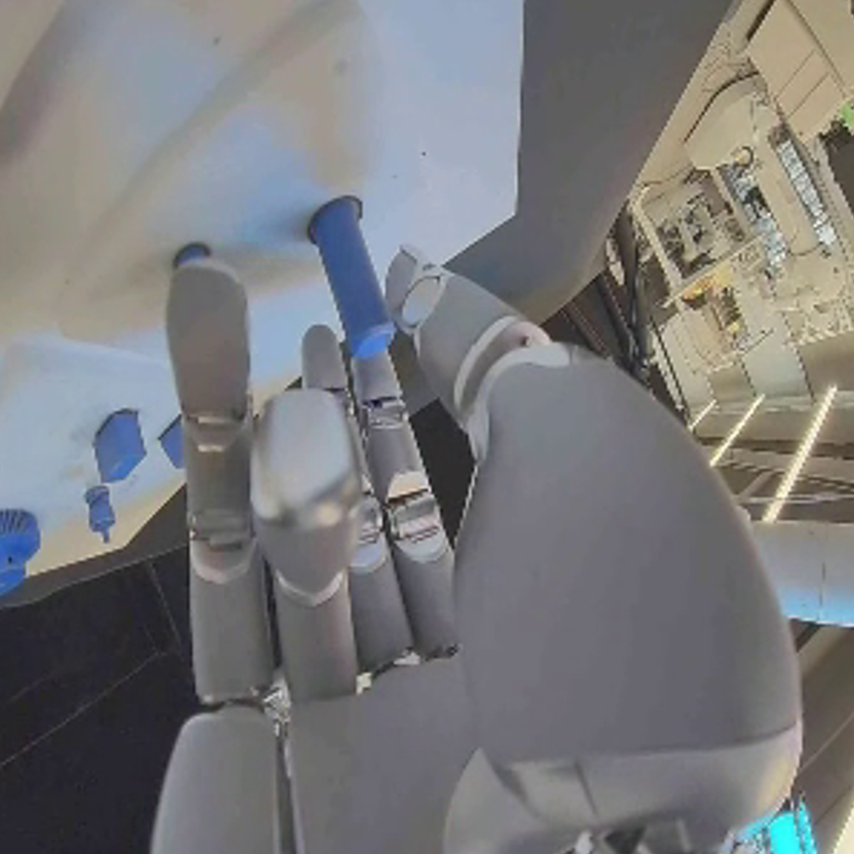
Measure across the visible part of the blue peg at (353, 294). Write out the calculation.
Physical span ~ 4.7 cm
Opposite edges: (330, 203), (370, 356)
Span in the image = sqrt((370 - 330)**2 + (356 - 203)**2) = 158 px
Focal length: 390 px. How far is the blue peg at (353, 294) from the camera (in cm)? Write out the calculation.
Distance = focal length * physical span / span in the image = 390 * 4.7 / 158 = 11.6 cm
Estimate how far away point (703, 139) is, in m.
1.909
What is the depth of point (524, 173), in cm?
19.6
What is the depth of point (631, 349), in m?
0.672
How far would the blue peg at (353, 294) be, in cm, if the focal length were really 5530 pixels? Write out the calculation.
Distance = focal length * physical span / span in the image = 5530 * 4.7 / 158 = 164.5 cm
